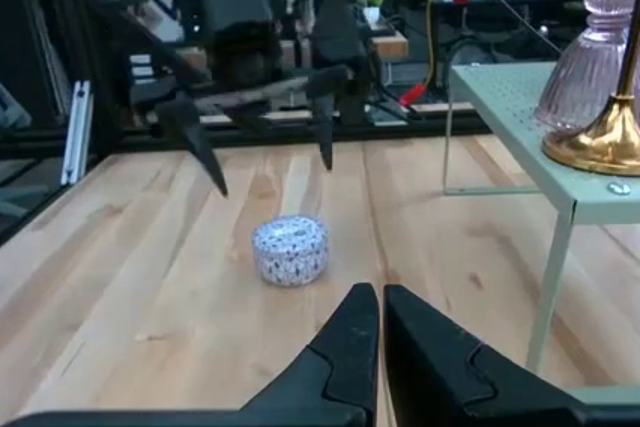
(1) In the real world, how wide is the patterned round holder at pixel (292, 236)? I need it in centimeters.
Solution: 5.7 cm
